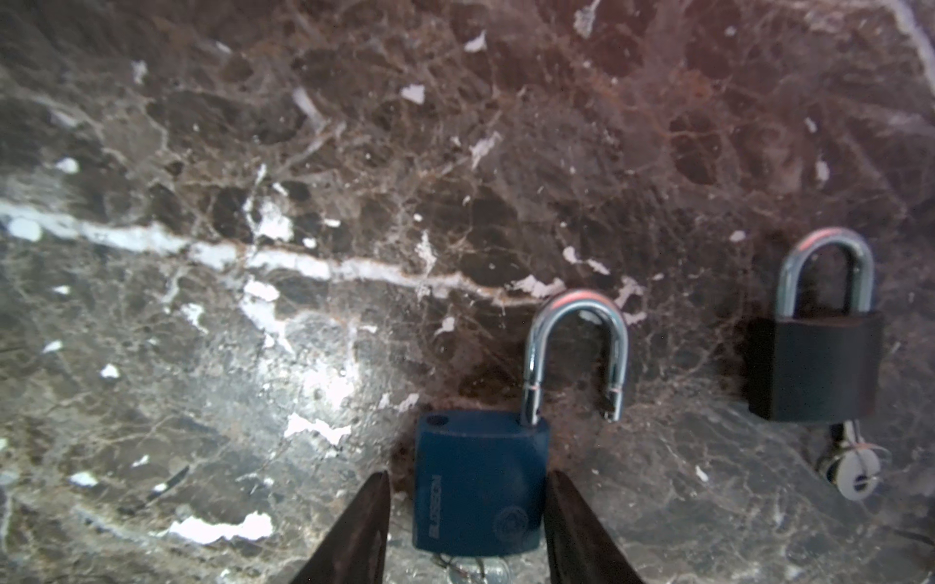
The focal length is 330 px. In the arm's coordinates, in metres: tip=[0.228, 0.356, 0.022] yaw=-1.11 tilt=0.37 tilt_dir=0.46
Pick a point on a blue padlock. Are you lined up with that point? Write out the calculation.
Blue padlock: at (480, 480)
Going straight down, the gripper lands at: (459, 489)
Gap right in the picture ~ 0.006 m
Gap up in the picture ~ 0.007 m
Picture right, in the arm's axes = (cos(yaw), sin(yaw)) = (cos(-1.11), sin(-1.11)) = (0.445, -0.896)
Picture up, in the arm's axes = (-sin(yaw), cos(yaw)) = (0.896, 0.445)
Move = gap right * picture right + gap up * picture up = 0.006 * (0.445, -0.896) + 0.007 * (0.896, 0.445) = (0.009, -0.002) m
Goal = tip + move = (0.228, 0.356) + (0.009, -0.002) = (0.237, 0.354) m
Length of the move = sqrt(0.009**2 + (-0.002)**2) = 0.009 m
Lined up (within 0.02 m)? 0.009 < 0.02, so yes
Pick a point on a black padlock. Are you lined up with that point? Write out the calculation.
Black padlock: at (814, 363)
Going straight down, the gripper lands at: (459, 489)
Gap right in the picture ~ 0.096 m
Gap up in the picture ~ 0.036 m
Picture right, in the arm's axes = (cos(yaw), sin(yaw)) = (cos(-1.11), sin(-1.11)) = (0.445, -0.896)
Picture up, in the arm's axes = (-sin(yaw), cos(yaw)) = (0.896, 0.445)
Move = gap right * picture right + gap up * picture up = 0.096 * (0.445, -0.896) + 0.036 * (0.896, 0.445) = (0.075, -0.070) m
Goal = tip + move = (0.228, 0.356) + (0.075, -0.070) = (0.303, 0.286) m
Length of the move = sqrt(0.075**2 + (-0.070)**2) = 0.103 m
Lined up (within 0.02 m)? 0.103 >= 0.02, so no
